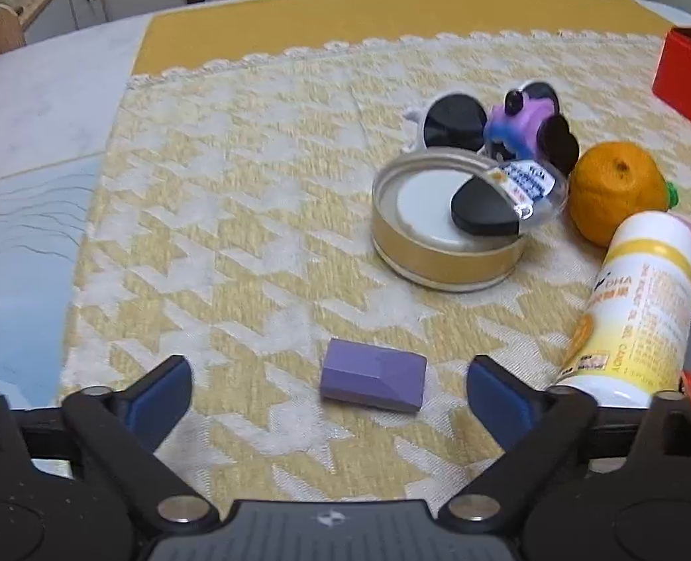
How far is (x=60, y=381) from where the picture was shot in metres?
0.186

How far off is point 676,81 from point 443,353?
13.40 inches

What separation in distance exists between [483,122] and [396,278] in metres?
0.112

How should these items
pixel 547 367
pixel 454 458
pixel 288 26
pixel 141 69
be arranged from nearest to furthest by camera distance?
pixel 454 458
pixel 547 367
pixel 141 69
pixel 288 26

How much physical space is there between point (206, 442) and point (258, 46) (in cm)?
35.6

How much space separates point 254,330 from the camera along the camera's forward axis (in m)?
0.207

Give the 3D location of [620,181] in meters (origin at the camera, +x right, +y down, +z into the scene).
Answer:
(0.128, -0.044, 0.203)

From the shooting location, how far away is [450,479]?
0.534 feet

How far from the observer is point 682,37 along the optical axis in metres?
0.306

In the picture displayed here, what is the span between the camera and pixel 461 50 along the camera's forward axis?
0.397 m

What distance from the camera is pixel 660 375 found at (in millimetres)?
136

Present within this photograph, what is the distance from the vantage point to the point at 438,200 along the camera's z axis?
0.227 meters

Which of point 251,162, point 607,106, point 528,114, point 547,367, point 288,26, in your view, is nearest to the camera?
point 547,367

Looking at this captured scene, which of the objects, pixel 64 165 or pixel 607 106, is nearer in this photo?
pixel 64 165

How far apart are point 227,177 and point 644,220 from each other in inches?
8.71

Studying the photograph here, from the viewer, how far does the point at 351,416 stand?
0.181 m

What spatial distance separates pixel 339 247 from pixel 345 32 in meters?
0.280

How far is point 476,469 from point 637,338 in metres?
0.072

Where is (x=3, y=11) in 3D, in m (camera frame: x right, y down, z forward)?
(-0.429, -0.330, 0.443)

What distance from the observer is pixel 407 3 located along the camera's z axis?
0.482 meters

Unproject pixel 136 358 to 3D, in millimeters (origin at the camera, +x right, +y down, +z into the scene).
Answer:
(-88, 34, 196)

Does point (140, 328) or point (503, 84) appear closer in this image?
point (140, 328)

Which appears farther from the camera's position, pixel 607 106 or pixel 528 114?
pixel 607 106
